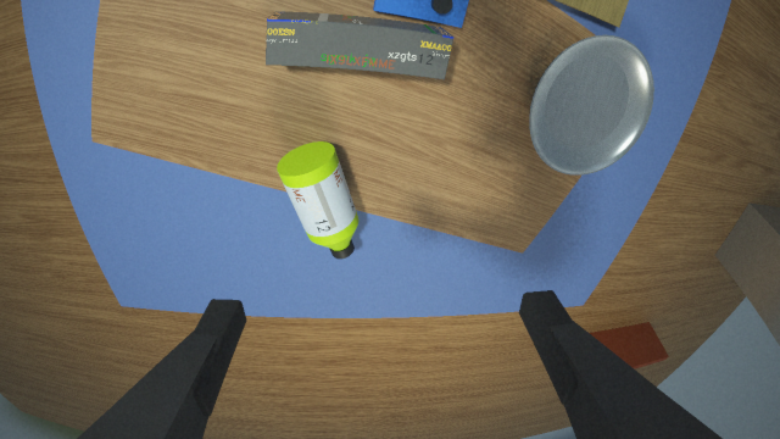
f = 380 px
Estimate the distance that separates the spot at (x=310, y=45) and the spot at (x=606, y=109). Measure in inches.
14.3in.
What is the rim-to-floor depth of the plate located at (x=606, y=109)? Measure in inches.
0.8in.
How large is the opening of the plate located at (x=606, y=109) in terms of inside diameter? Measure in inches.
7.2in.
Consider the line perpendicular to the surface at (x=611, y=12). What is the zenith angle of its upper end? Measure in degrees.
0°.
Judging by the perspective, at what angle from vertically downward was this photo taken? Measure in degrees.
40°.
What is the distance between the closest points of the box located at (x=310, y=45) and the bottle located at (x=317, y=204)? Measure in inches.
3.6in.
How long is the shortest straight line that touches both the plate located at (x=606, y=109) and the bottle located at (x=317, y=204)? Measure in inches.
8.5in.
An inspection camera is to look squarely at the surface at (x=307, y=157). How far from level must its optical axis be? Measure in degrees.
0°.
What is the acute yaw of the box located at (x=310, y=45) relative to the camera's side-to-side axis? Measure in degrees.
8°.
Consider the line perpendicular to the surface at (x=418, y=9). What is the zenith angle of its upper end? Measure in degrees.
0°.
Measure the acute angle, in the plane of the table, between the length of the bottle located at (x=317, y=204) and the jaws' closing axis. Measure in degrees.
78°.
